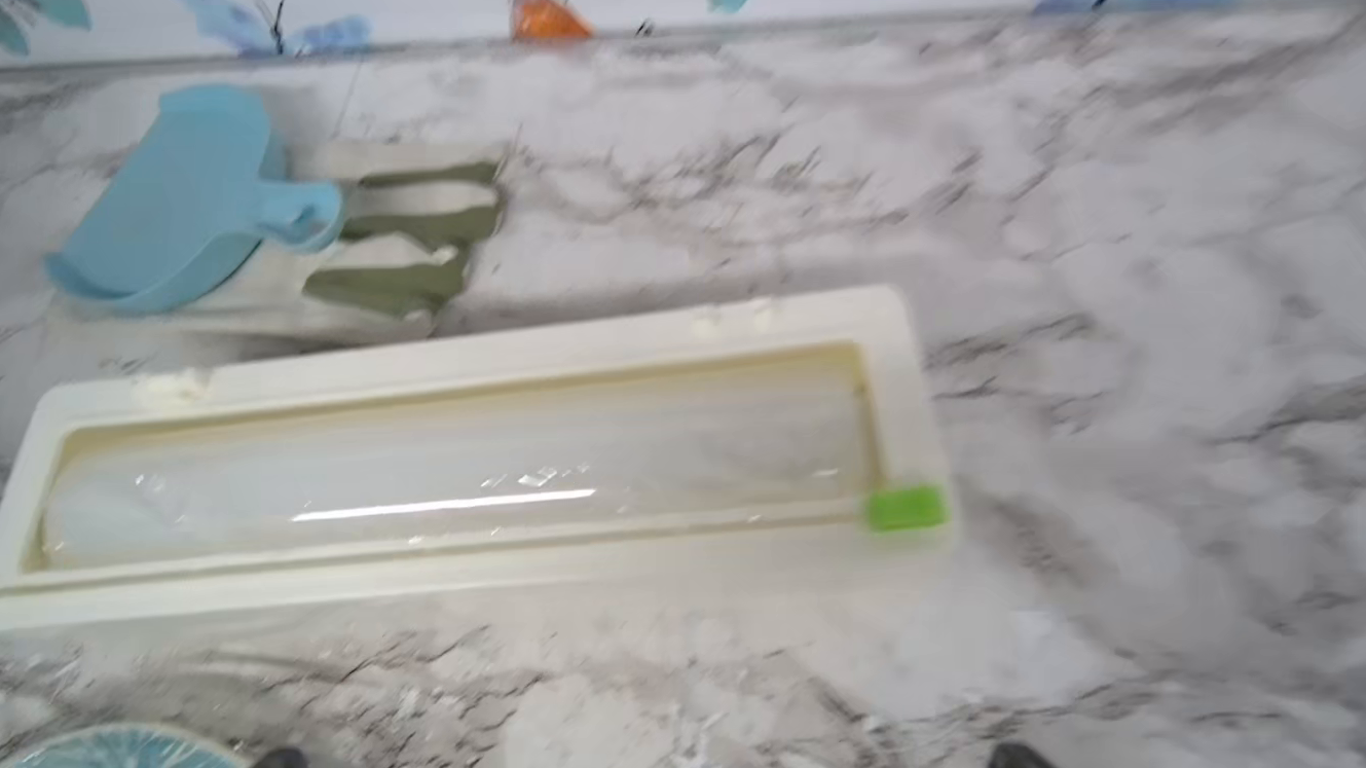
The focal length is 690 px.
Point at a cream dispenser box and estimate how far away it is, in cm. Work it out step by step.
Pixel: (471, 381)
Opposite edges: (431, 340), (460, 589)
Span in pixels = √((460 − 431)² + (589 − 340)²) = 251 px
Actual span ≈ 8.9 cm
Distance = focal length × actual span ÷ span in pixels = 690 × 8.9 ÷ 251 = 24.5 cm
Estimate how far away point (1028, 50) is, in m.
0.392
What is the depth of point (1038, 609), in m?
0.267
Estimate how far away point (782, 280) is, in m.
0.347
